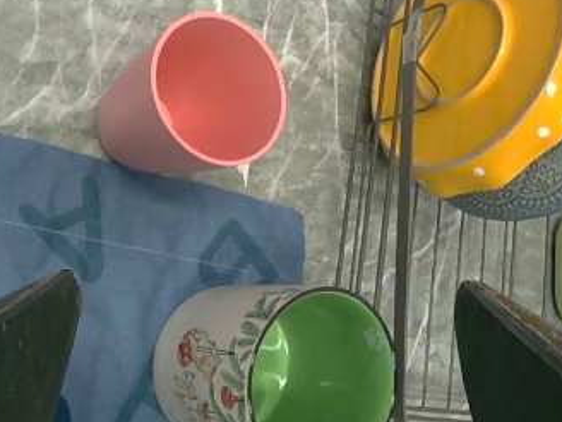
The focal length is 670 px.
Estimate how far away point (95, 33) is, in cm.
41.1
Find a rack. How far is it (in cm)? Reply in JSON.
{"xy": [401, 225], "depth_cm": 42.5}
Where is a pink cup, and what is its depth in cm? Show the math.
Pixel: (196, 103)
Endpoints: (99, 107), (281, 79)
Apparent span = sqrt((281 - 99)^2 + (107 - 79)^2) = 184 px
Real span ≈ 10.6 cm
Distance = focal length * real span / apparent span = 670 * 10.6 / 184 = 38.6 cm
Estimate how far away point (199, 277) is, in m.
0.434
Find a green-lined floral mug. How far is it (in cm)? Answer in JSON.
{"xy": [276, 374], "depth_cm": 44.4}
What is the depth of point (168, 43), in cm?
34.7
